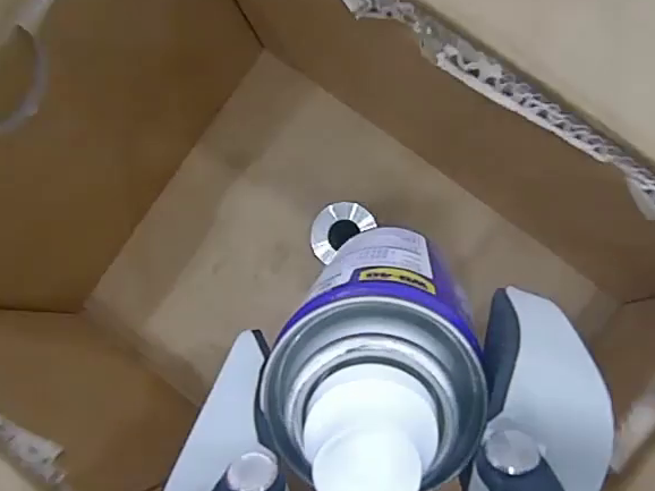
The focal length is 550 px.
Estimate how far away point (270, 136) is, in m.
0.365
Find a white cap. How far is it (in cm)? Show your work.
Pixel: (371, 429)
Endpoints: (306, 414), (427, 466)
Apparent size = √((427 − 306)² + (466 − 414)²) = 132 px
Real size ≈ 2.2 cm
Distance = focal length × real size / apparent size = 550 × 2.2 / 132 = 9.2 cm
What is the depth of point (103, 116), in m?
0.287
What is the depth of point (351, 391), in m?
0.093
